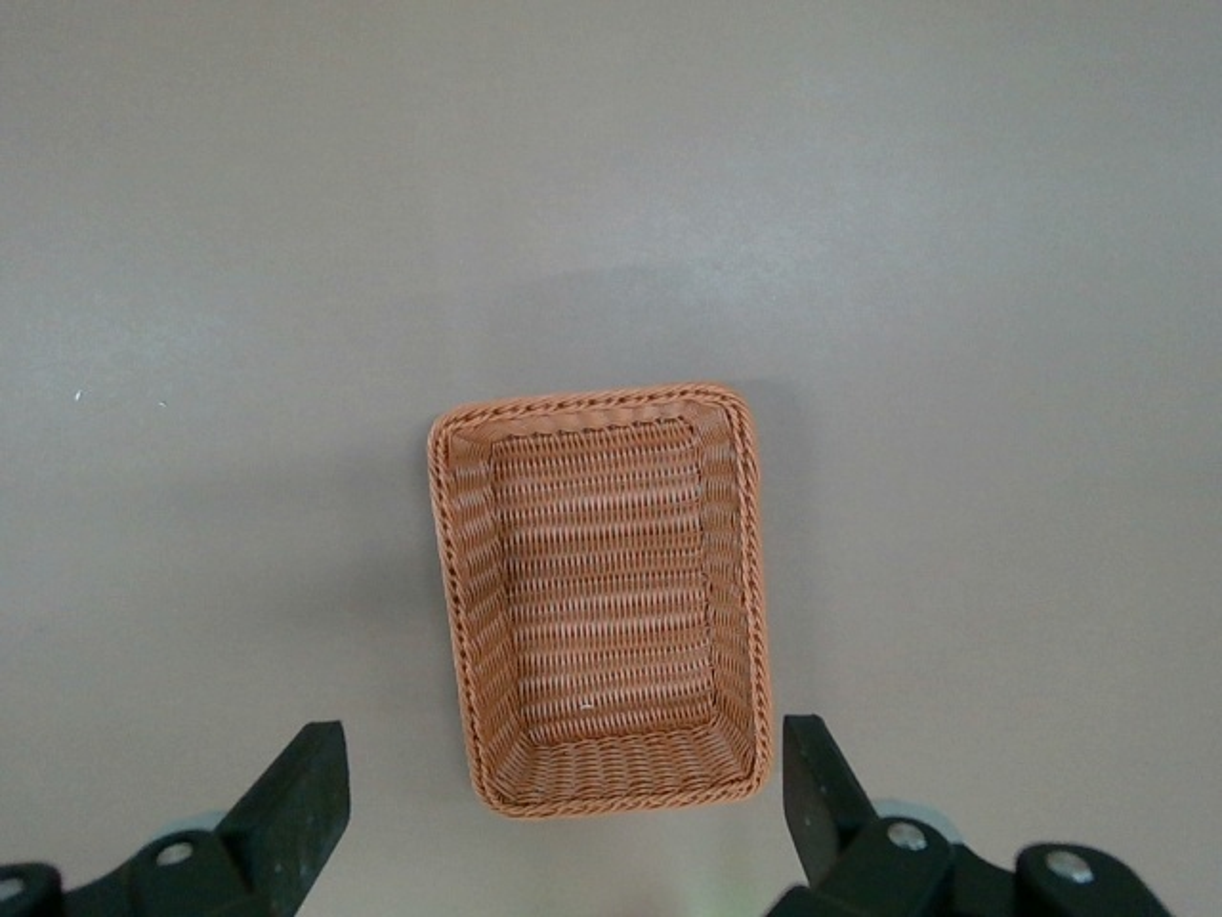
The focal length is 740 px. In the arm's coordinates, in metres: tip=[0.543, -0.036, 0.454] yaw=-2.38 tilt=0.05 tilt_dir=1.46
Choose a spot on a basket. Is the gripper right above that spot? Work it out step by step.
Basket: pixel (596, 514)
Spot straight below the gripper: (618, 454)
Offset right in the picture ~ -0.019 m
Offset up in the picture ~ -0.050 m
Picture right, in the arm's axes = (cos(yaw), sin(yaw)) = (cos(-2.38), sin(-2.38)) = (-0.724, -0.690)
Picture up, in the arm's axes = (-sin(yaw), cos(yaw)) = (0.690, -0.724)
Move = offset right * picture right + offset up * picture up = -0.019 * (-0.724, -0.690) + (-0.050) * (0.690, -0.724) = (-0.021, 0.049) m
New position = tip + move = (0.543, -0.036) + (-0.021, 0.049) = (0.522, 0.013) m
Length of the move = sqrt((-0.021)**2 + 0.049**2) = 0.053 m
Lined up (within 0.02 m)? 0.053 >= 0.02, so no
